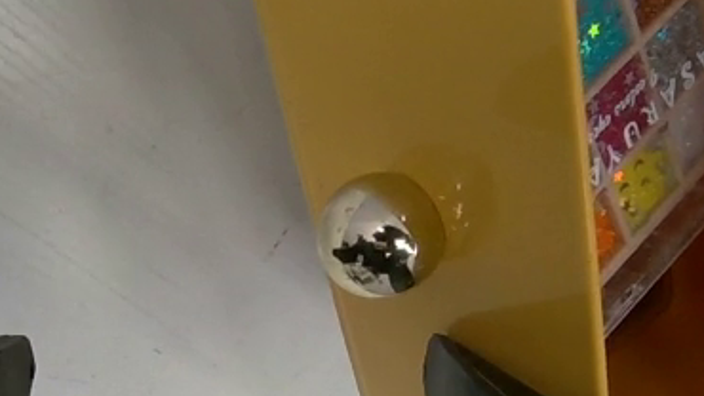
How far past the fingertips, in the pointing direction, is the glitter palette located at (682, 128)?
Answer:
5.0 cm
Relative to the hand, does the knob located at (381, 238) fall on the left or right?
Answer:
Right
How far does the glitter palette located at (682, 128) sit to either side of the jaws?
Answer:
Right 10.3 cm
